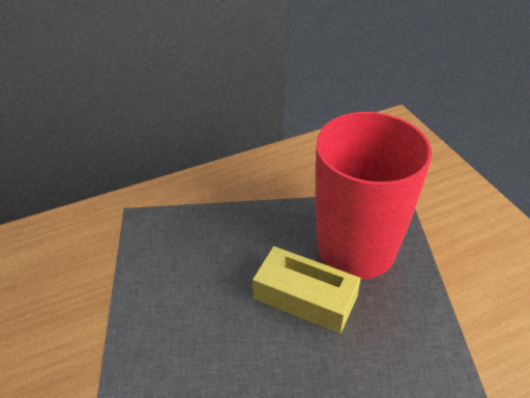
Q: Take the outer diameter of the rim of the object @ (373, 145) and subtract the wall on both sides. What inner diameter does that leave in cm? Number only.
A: 7.9
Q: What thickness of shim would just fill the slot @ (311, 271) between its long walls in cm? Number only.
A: 1.1
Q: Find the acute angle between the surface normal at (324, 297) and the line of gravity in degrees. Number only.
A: 0
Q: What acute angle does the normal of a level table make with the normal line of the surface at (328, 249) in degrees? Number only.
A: 84
